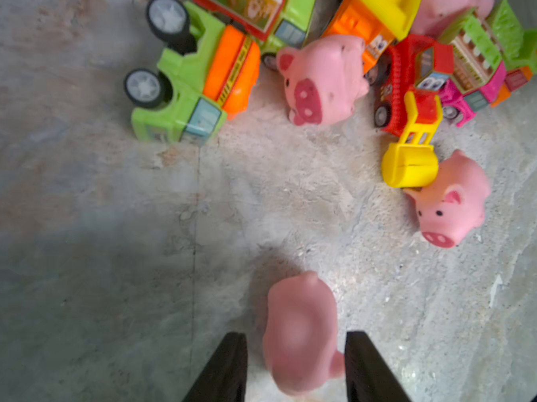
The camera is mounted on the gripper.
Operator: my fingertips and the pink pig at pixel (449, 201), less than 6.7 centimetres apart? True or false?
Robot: false
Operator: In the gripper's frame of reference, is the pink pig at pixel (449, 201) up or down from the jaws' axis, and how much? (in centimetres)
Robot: up 2.6
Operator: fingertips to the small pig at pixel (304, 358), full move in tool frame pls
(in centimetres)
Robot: right 0.3 / down 1.1 / forward 0.2
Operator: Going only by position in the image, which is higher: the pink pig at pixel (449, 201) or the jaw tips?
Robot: the pink pig at pixel (449, 201)
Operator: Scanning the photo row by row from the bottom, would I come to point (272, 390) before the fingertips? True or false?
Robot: true
